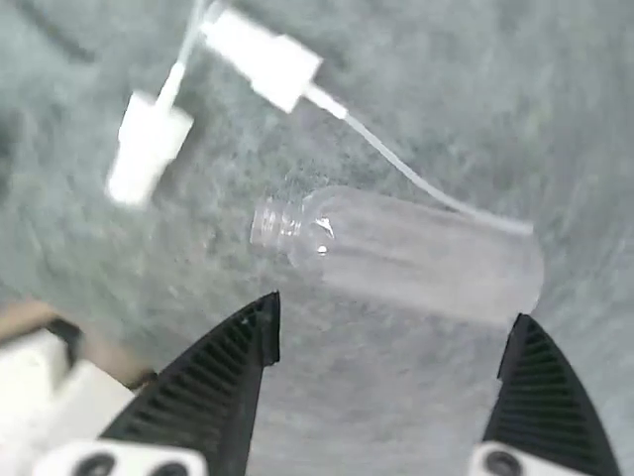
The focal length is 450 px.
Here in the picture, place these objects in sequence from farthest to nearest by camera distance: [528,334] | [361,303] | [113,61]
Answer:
[361,303], [113,61], [528,334]

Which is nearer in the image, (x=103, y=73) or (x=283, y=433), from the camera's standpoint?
(x=103, y=73)

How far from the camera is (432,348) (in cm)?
22.6

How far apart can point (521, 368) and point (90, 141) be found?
178mm

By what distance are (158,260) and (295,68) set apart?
0.106 meters

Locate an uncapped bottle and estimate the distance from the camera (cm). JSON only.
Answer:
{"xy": [396, 248], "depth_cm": 20.5}

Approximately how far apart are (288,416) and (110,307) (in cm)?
10.6

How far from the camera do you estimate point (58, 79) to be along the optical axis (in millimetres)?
175

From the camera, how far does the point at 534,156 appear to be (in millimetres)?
192

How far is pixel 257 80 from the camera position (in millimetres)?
165

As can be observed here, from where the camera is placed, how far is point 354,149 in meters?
0.190

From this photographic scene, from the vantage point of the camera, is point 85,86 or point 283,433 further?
point 283,433

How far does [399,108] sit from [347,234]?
0.191 ft

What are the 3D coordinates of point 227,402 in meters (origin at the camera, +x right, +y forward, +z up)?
(-0.021, 0.094, -0.034)

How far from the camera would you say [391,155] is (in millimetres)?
191

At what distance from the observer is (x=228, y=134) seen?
0.608ft

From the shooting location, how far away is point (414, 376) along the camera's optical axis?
0.232 metres

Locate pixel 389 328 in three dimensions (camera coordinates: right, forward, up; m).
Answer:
(0.032, 0.221, -0.044)
